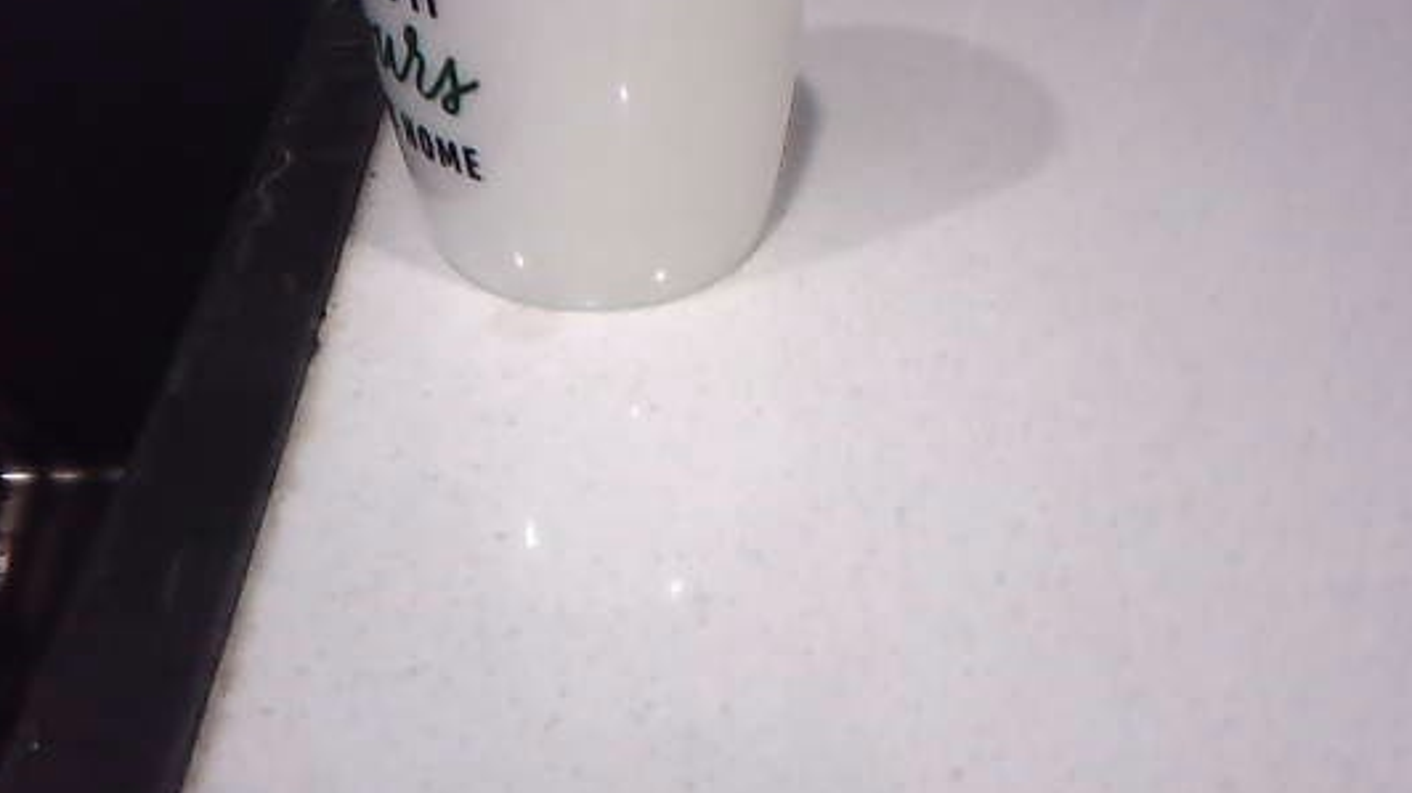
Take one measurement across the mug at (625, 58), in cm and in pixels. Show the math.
Actual size ≈ 8.0 cm
Endpoints: (378, 58), (797, 58)
Apparent size = 797 - 378 = 419 px
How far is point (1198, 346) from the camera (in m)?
0.244
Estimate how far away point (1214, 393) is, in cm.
23.4
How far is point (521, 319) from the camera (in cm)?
24.6
